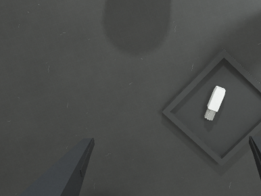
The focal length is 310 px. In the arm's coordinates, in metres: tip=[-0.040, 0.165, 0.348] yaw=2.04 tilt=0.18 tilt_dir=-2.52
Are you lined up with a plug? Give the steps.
Plug: at (214, 102)
Spot straight below the gripper: (177, 54)
Gap right in the image: about 0.050 m
Gap up in the image: about -0.065 m
Image right, in the arm's axes = (cos(yaw), sin(yaw)) = (cos(2.04), sin(2.04)) = (-0.452, 0.892)
Image up, in the arm's axes = (-sin(yaw), cos(yaw)) = (-0.892, -0.452)
Move = gap right * image right + gap up * image up = 0.050 * (-0.452, 0.892) + (-0.065) * (-0.892, -0.452) = (0.035, 0.074) m
Goal = tip + move = (-0.040, 0.165) + (0.035, 0.074) = (-0.005, 0.239) m
Distance to move = sqrt(0.035^2 + 0.074^2) = 0.082 m
Lined up (within 0.02 m)? 0.082 >= 0.02, so no
